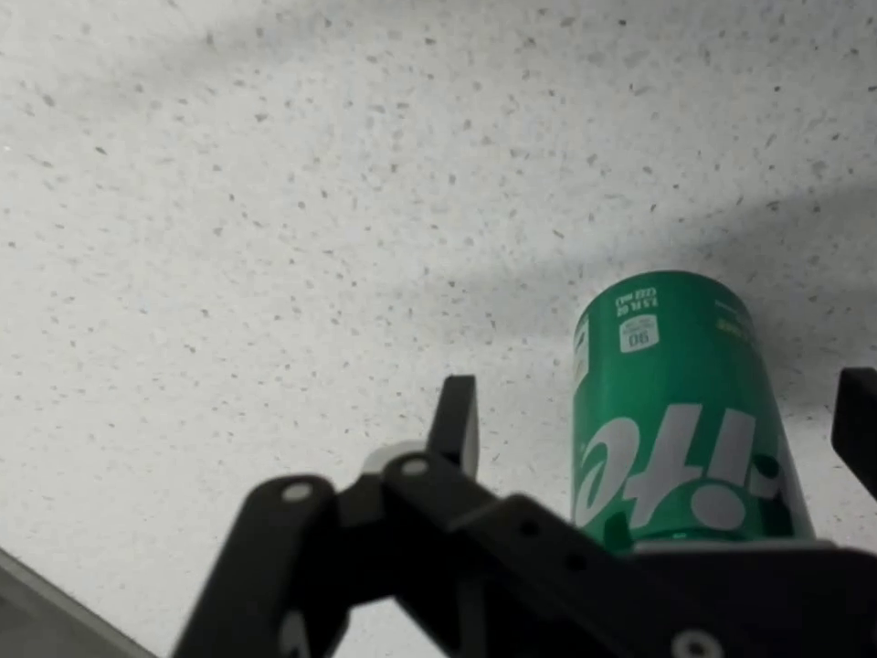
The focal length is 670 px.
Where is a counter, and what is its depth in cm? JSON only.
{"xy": [260, 228], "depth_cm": 21.3}
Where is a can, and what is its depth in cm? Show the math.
Location: (676, 370)
Edge pixels: (572, 417), (775, 402)
Apparent span = √((775 - 572)² + (417 - 402)²) = 204 px
Actual span ≈ 5.6 cm
Distance = focal length × actual span / apparent span = 670 × 5.6 / 204 = 18.4 cm
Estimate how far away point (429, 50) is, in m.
0.173
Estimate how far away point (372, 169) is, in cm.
19.7
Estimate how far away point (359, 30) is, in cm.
17.1
